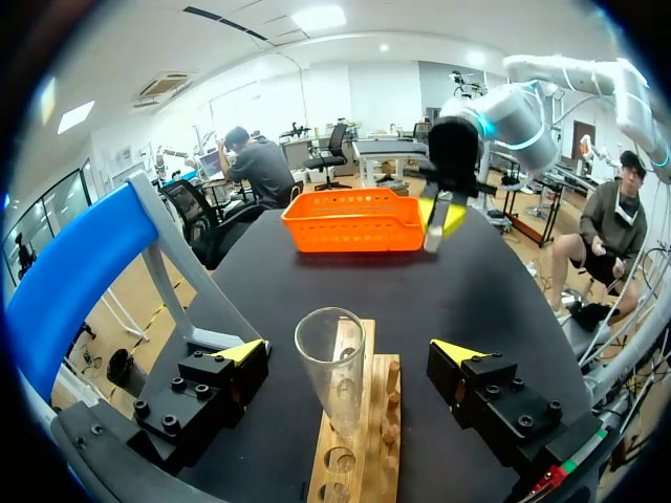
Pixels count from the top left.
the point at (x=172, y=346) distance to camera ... 28 cm.
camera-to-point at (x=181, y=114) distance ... 345 cm.
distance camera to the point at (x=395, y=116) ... 413 cm.
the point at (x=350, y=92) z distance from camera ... 385 cm.
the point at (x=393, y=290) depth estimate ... 36 cm.
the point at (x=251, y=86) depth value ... 379 cm.
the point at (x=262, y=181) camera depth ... 150 cm.
